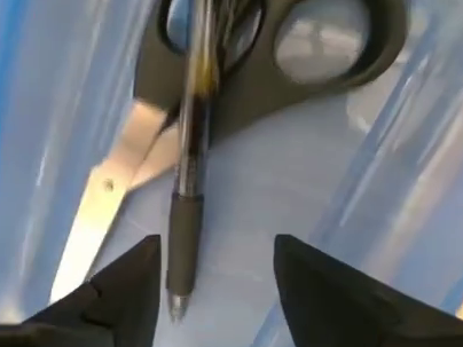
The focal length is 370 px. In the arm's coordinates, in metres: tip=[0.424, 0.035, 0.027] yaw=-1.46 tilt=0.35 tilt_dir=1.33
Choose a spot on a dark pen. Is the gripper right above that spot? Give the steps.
Dark pen: at (189, 173)
Going straight down, the gripper lands at: (235, 219)
Offset right in the picture ≈ -0.013 m
Offset up in the picture ≈ 0.019 m
Picture right, in the arm's axes = (cos(yaw), sin(yaw)) = (cos(-1.46), sin(-1.46)) = (0.111, -0.994)
Picture up, in the arm's axes = (-sin(yaw), cos(yaw)) = (0.994, 0.111)
Move = offset right × picture right + offset up × picture up = -0.013 × (0.111, -0.994) + 0.019 × (0.994, 0.111) = (0.017, 0.015) m
Target = tip + move = (0.424, 0.035) + (0.017, 0.015) = (0.441, 0.050) m
Distance to move = √(0.017² + 0.015²) = 0.023 m
Lined up (within 0.02 m)? 0.023 ≥ 0.02, so no
